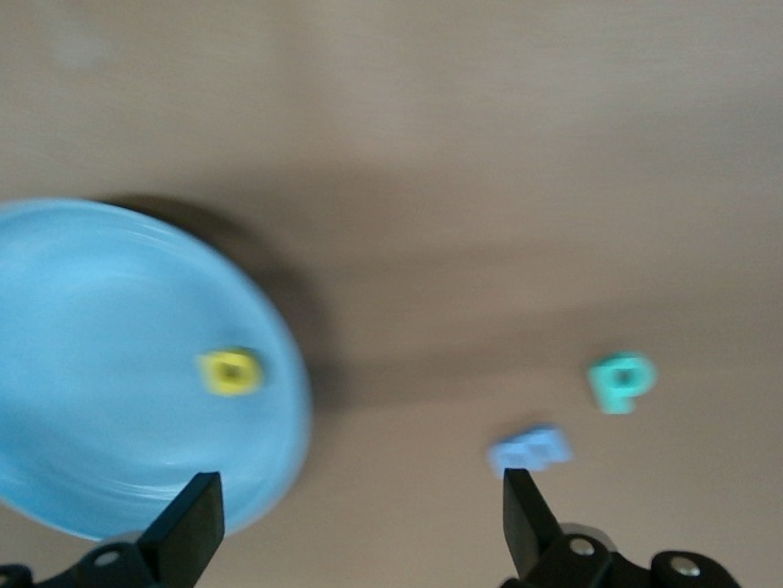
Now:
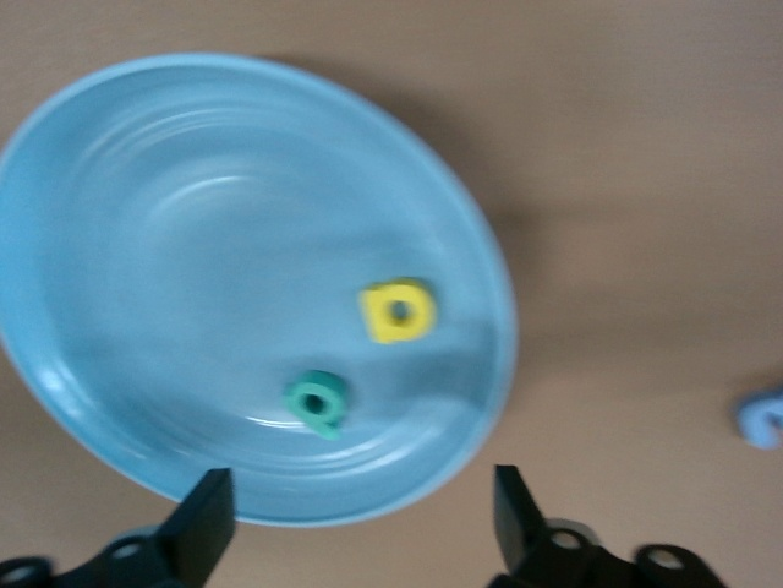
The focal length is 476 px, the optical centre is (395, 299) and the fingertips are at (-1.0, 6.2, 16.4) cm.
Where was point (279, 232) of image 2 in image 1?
[143, 315]
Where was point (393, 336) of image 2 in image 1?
[228, 390]
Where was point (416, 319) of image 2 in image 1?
[245, 377]
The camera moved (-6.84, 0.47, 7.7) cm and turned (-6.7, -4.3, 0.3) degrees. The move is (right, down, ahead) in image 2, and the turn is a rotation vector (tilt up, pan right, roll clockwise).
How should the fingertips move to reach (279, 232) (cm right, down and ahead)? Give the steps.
Match in image 1: (143, 315)
Lens distortion: small
With the camera's turn undone = (143, 315) rotated by (6.7, 4.3, -0.3) degrees = (186, 261)
Disparity in x = 186 − 279 = -93 px
Pixels from centre = 186 − 395 = -209 px
Depth = (focal length × move right − pixels from centre × move ahead) ÷ disparity = (476 × (-6.84) − (-209) × 7.7) ÷ (-93) = (-3255.84 − (-1609.3)) ÷ (-93) = -1646.54 ÷ (-93) = 17.7 cm
Right of the camera = (x − centre x) × depth ÷ focal length = (279 − 395) × 17.7 ÷ 476 = -4.3 cm
Down from the camera = (y − centre y) × depth ÷ focal length = (232 − 299) × 17.7 ÷ 476 = -2.5 cm
Offset = (right, down, depth) − fingertips = (-4.3, -2.5, 17.7) − (-1.0, 6.2, 16.4) = (-3.3, -8.7, 1.3) cm
Between the fingers? no
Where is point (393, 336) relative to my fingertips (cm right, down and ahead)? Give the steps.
Match in image 1: (228, 390)
Lens distortion: small
With the camera's turn undone = (228, 390) rotated by (6.7, 4.3, -0.3) degrees = (270, 333)
Disparity in x = 270 − 393 = -123 px
Pixels from centre = 270 − 395 = -125 px
Depth = (focal length × move right − pixels from centre × move ahead) ÷ disparity = (476 × (-6.84) − (-125) × 7.7) ÷ (-123) = (-3255.84 − (-962.5)) ÷ (-123) = -2293.34 ÷ (-123) = 18.6 cm
Right of the camera = (x − centre x) × depth ÷ focal length = (393 − 395) × 18.6 ÷ 476 = -0.1 cm
Down from the camera = (y − centre y) × depth ÷ focal length = (336 − 299) × 18.6 ÷ 476 = 1.4 cm
Offset = (right, down, depth) − fingertips = (-0.1, 1.4, 18.6) − (-1.0, 6.2, 16.4) = (0.9, -4.8, 2.2) cm
Between the fingers? no
